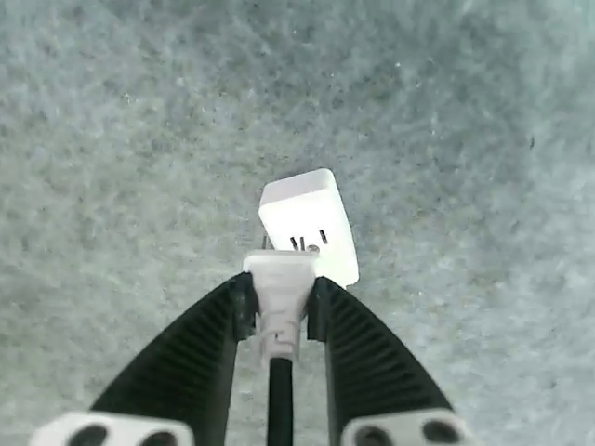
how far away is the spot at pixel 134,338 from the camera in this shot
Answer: About 219 mm.
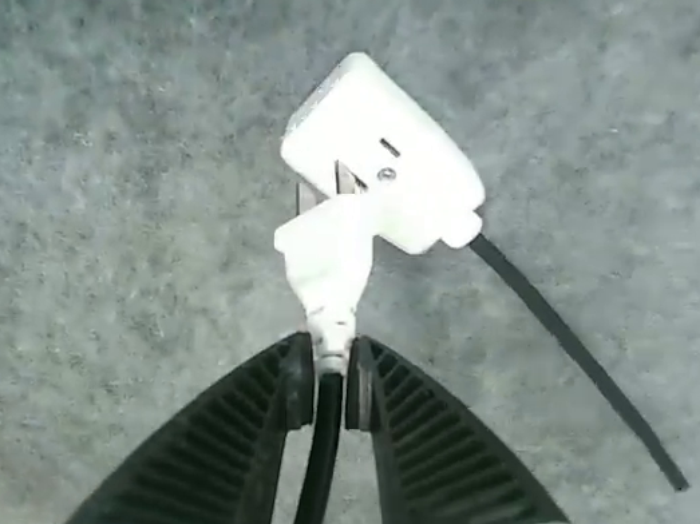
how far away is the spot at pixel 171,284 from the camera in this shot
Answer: About 197 mm.
